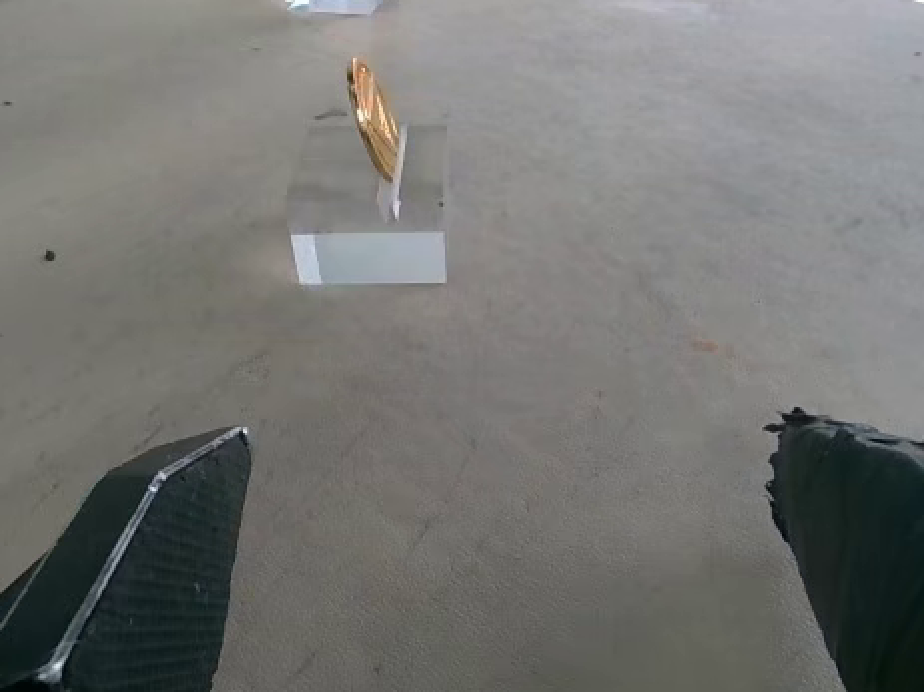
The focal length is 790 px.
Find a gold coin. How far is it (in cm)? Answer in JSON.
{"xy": [378, 126], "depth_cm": 16.0}
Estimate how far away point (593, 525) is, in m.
0.118
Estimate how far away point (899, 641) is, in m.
0.072
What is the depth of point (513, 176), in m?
0.191
